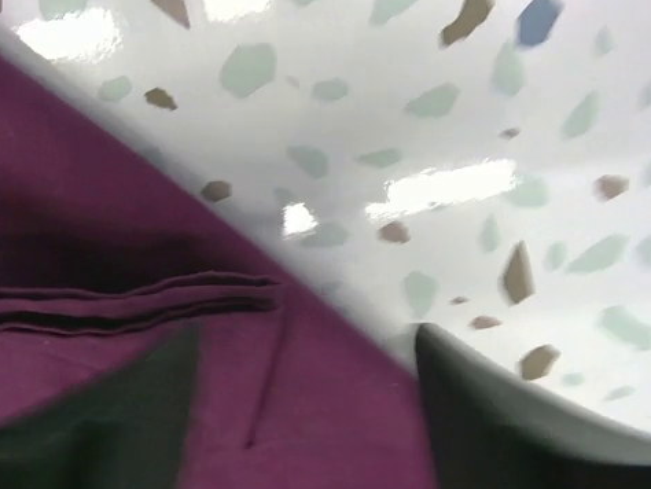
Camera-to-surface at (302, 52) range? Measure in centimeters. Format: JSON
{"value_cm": 17.1}
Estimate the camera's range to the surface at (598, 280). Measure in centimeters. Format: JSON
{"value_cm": 21.3}
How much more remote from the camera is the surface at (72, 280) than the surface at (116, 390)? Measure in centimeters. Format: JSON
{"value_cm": 9.5}
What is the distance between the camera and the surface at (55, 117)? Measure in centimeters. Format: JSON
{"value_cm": 16.4}
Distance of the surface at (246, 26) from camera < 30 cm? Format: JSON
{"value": true}
